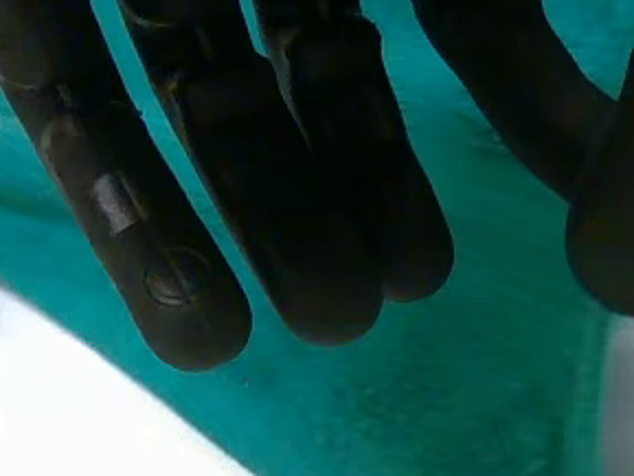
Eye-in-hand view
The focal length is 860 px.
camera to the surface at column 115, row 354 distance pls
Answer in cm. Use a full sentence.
The camera depth at the surface at column 115, row 354 is 30.0 cm.
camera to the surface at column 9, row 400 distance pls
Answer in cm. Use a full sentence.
The camera depth at the surface at column 9, row 400 is 33.0 cm.
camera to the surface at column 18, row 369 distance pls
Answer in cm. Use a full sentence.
The camera depth at the surface at column 18, row 369 is 33.6 cm.
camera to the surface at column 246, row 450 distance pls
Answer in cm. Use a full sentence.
The camera depth at the surface at column 246, row 450 is 24.9 cm.
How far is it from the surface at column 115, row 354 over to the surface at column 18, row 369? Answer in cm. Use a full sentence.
As the crow flies, the surface at column 115, row 354 to the surface at column 18, row 369 is 5.7 cm.
